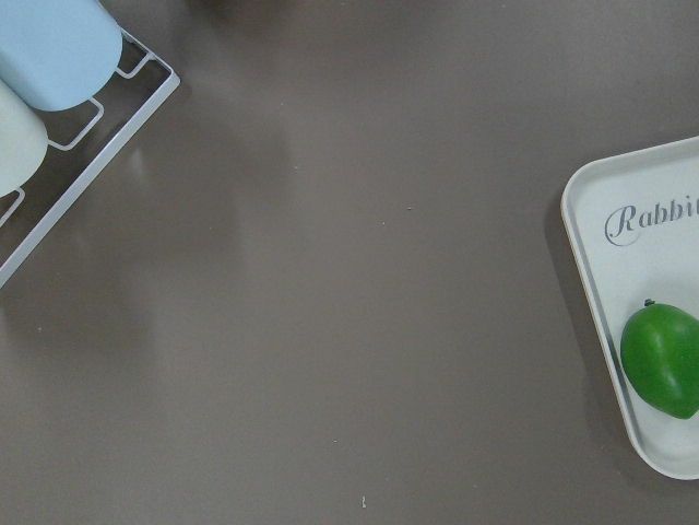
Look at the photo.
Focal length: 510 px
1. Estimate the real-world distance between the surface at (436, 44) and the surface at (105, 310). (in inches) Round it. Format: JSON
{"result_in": 13}
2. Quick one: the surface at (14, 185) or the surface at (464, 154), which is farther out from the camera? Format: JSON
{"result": "surface at (464, 154)"}
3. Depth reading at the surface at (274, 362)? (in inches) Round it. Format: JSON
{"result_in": 14}
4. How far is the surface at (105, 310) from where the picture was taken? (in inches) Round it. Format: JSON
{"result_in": 15}
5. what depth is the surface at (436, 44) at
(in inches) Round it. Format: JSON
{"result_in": 15}
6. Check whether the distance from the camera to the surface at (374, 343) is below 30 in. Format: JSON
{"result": true}
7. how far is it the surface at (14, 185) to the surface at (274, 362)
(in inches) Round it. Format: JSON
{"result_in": 8}
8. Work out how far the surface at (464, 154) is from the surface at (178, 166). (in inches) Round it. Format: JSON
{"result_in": 9}
